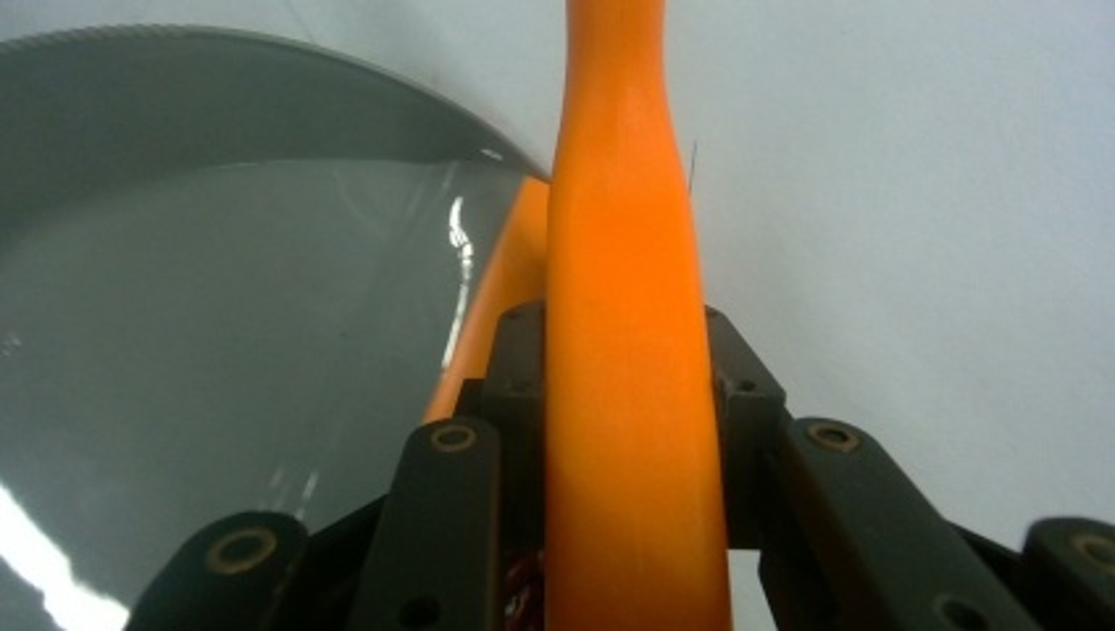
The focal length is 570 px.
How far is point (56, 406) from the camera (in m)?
0.141
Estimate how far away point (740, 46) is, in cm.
17.8
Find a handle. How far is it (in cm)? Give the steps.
Position in the image: (619, 198)
Edges: (548, 315), (703, 315)
Size in pixels = 703 - 548 = 155 px
Physical size: about 2.2 cm
Depth = focal length * physical size / size in pixels = 570 * 2.2 / 155 = 8.1 cm
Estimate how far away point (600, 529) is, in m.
0.070
